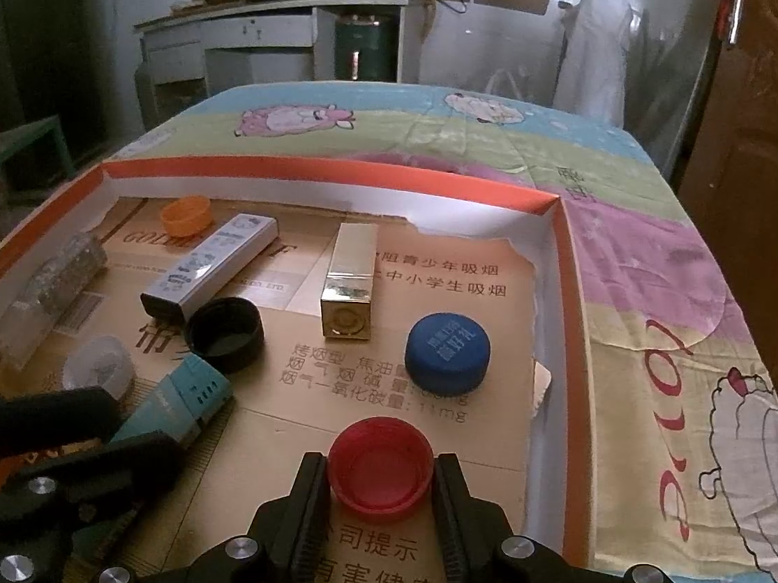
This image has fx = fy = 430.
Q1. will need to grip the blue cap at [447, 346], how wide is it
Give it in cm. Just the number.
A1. 2.8

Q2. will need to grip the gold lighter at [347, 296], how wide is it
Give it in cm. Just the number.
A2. 1.8

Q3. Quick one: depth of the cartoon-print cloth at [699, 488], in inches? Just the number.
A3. 5.0

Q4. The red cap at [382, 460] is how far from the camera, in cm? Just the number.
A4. 12.4

